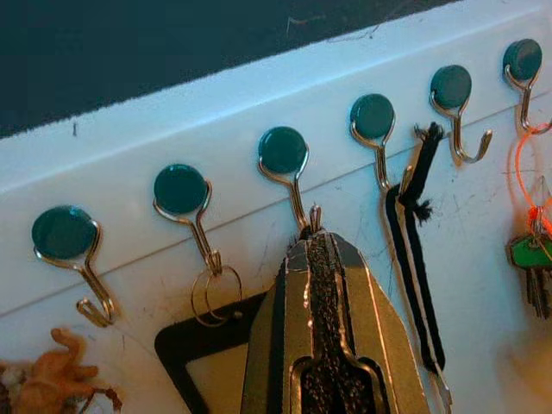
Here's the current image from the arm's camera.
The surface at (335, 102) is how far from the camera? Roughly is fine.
About 14 centimetres.
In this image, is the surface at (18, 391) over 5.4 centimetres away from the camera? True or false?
true
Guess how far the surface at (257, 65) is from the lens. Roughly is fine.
About 13 centimetres.
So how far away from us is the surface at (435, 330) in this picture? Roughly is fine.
Its depth is about 16 centimetres.
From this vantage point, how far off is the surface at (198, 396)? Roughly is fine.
It's about 14 centimetres away.
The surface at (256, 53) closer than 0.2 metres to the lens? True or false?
true
